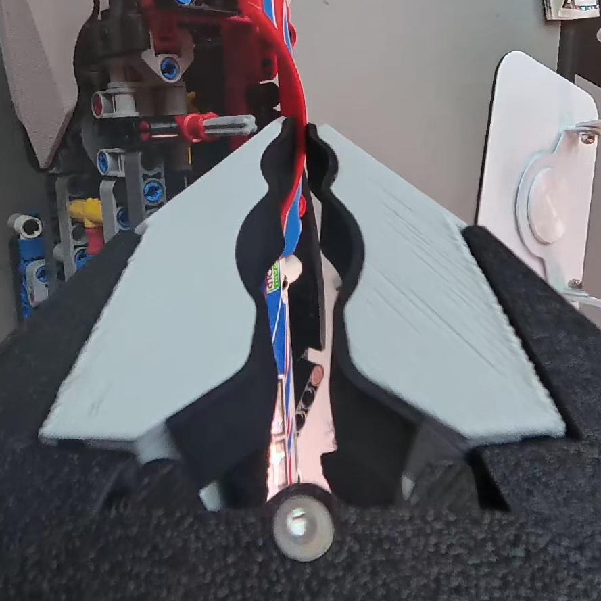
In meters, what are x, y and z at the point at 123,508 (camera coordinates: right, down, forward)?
(-0.019, 0.021, 0.066)

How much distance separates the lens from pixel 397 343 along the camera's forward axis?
78 millimetres

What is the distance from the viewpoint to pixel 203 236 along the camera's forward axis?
94 mm

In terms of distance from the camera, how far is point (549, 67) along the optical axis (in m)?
0.426

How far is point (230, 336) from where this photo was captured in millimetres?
79

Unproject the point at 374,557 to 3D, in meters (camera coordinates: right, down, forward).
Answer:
(0.007, 0.022, 0.056)

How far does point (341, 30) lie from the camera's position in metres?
0.289

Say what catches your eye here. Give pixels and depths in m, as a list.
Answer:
- model (165, 19): 0.138 m

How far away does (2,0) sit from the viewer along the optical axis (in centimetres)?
11.8

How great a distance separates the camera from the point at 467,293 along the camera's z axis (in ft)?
0.276

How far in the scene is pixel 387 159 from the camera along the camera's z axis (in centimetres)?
33.2
